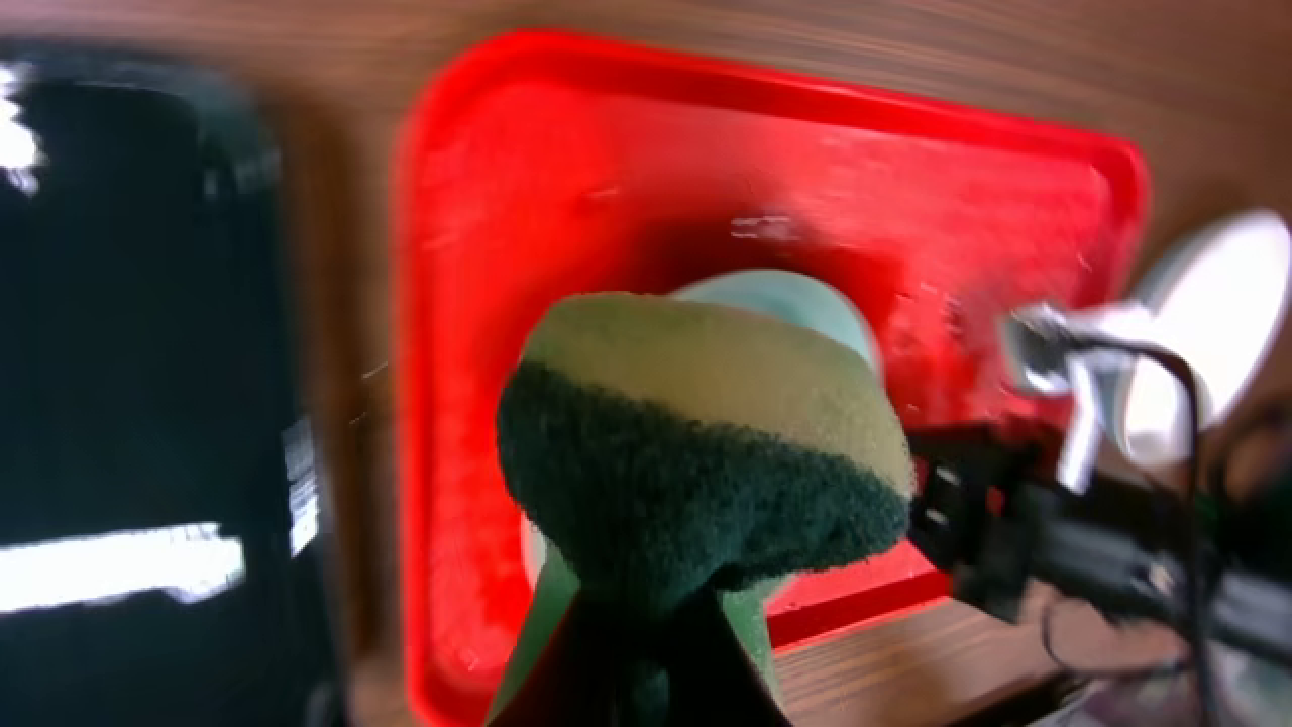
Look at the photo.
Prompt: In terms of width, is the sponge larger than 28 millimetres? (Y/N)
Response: Y

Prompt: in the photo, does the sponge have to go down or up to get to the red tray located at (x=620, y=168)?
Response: up

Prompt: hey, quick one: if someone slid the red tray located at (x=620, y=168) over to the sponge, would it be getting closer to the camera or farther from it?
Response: closer

